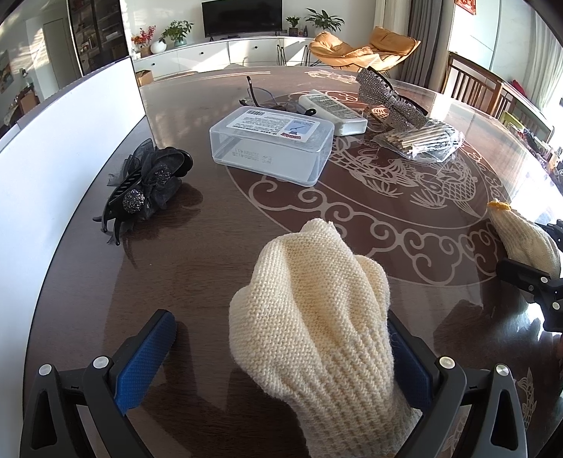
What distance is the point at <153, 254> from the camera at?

About 0.133m from the camera.

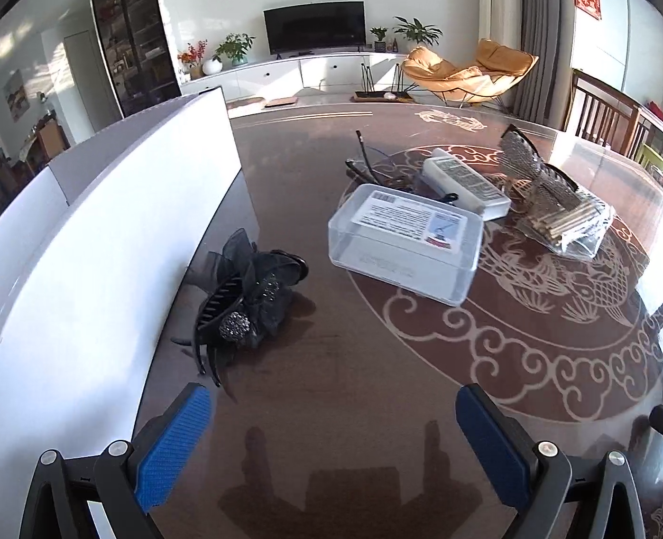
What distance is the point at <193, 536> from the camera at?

About 0.084m from the camera.

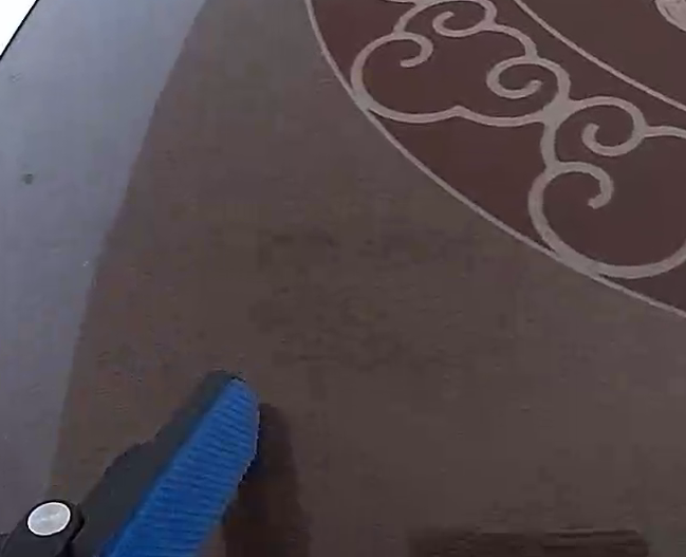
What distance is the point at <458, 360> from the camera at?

About 0.125m from the camera.

